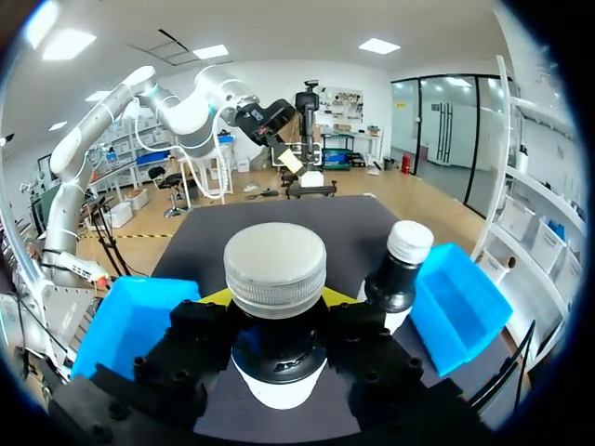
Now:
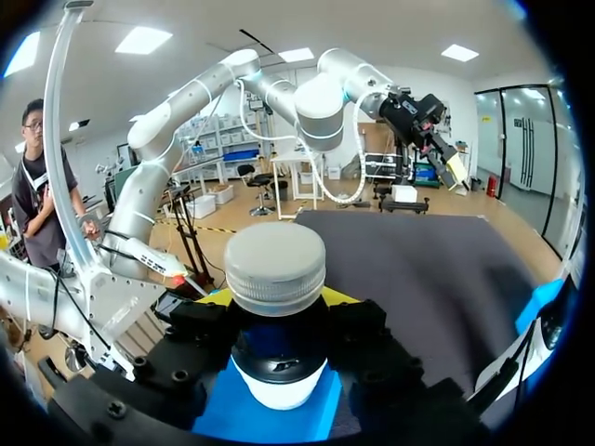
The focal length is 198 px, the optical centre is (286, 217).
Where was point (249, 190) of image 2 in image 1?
[161, 192]
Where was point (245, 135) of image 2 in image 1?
[157, 135]
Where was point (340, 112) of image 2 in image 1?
[207, 124]
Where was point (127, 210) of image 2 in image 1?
[56, 229]
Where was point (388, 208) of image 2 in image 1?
[295, 194]
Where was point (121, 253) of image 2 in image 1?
[57, 266]
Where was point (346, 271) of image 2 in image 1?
[218, 254]
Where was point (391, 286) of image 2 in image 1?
hidden
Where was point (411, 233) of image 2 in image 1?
[283, 217]
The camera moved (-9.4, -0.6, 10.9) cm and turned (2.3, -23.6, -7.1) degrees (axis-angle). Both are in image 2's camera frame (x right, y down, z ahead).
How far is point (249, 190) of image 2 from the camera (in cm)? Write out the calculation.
Same point in image 1: (161, 192)
Lens distortion: too large to triangulate
Depth by eye ≈ 371.0 cm
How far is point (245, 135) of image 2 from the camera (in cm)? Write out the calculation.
Same point in image 1: (157, 135)
Lens distortion: too large to triangulate
Depth by eye ≈ 415.5 cm
